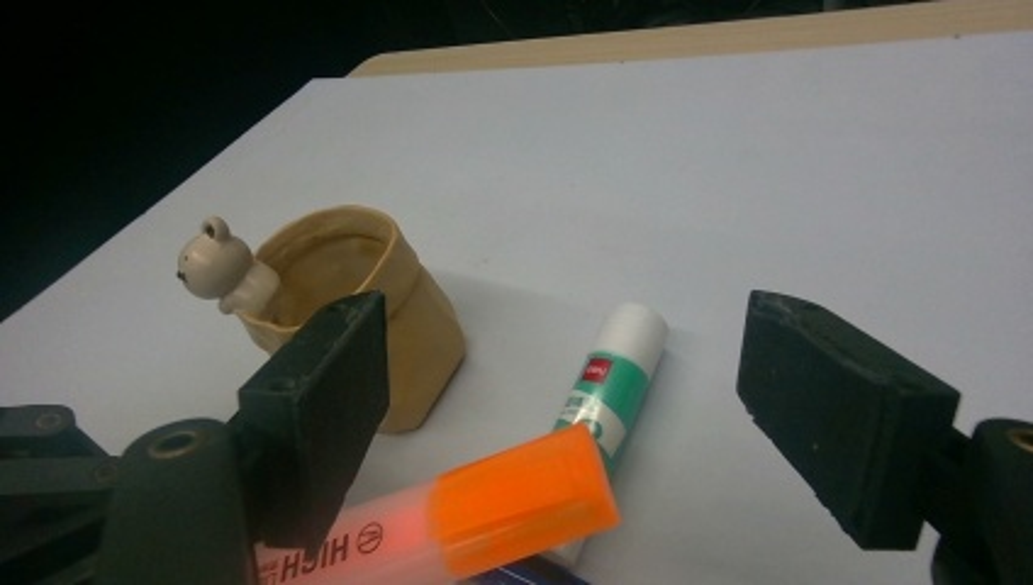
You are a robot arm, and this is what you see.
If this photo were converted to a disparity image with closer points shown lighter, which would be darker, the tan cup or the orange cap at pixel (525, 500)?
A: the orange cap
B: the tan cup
B
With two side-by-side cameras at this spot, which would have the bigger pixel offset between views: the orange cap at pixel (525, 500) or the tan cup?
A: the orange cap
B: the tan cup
A
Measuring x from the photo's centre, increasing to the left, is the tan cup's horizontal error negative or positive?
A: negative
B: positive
B
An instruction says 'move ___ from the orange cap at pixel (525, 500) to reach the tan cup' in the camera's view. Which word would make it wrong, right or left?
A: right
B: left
A
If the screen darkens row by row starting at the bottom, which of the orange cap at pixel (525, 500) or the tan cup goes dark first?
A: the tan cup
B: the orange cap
B
